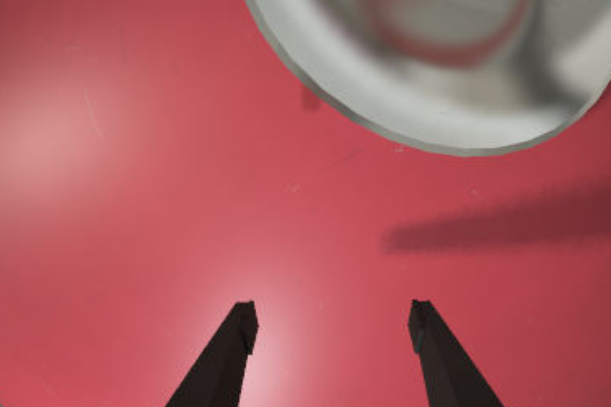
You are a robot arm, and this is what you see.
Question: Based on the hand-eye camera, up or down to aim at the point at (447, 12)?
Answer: Up, in its own frame.

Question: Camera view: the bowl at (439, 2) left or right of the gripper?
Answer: Right, that's it.

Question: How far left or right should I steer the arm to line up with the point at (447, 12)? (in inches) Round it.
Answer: That's 2 inches to the right.

